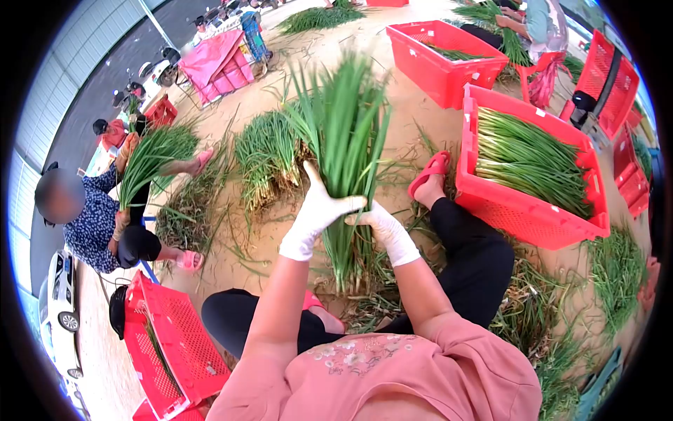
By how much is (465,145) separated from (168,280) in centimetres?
148.4

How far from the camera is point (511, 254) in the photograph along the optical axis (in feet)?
1.226

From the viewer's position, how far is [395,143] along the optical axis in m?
0.910

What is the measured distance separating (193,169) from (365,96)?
1251 mm

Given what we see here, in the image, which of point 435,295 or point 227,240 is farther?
point 227,240

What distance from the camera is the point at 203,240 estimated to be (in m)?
0.940

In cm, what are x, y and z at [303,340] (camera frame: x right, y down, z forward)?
(-9.0, 34.9, 49.2)

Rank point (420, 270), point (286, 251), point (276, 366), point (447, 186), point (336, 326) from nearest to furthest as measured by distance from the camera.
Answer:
point (276, 366), point (286, 251), point (420, 270), point (336, 326), point (447, 186)

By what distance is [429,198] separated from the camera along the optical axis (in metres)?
0.697

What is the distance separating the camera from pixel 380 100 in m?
0.343

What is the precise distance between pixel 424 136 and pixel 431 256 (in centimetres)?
52.8

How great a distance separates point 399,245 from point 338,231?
0.121 meters

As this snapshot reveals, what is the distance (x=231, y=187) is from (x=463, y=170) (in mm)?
1033

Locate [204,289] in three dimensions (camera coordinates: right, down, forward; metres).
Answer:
(-0.635, 0.383, 0.834)

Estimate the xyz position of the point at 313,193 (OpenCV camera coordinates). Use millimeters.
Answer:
(-40, -26, 364)

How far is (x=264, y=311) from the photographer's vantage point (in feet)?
0.984

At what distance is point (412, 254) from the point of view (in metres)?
0.394

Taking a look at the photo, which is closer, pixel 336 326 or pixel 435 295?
pixel 435 295

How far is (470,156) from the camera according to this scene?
0.469m

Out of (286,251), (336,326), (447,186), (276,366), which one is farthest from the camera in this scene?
(447,186)

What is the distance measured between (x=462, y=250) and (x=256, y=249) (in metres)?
0.765

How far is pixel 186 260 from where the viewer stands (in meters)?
0.869

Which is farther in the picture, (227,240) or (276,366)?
(227,240)
